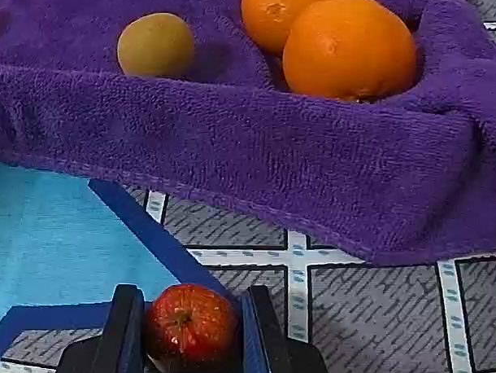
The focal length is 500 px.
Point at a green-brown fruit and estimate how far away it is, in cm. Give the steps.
Location: (155, 45)
Edges: (117, 45), (193, 45)
Size in the image = 193 - 117 = 76 px
Actual size ≈ 2.7 cm
Distance = focal length × actual size / size in the image = 500 × 2.7 / 76 = 17.8 cm
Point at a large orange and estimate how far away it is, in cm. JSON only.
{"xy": [349, 47], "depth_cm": 13.7}
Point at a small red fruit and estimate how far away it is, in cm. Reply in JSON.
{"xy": [190, 332], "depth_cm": 10.5}
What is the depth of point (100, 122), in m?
0.14
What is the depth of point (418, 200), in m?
0.12
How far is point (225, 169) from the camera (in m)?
0.14
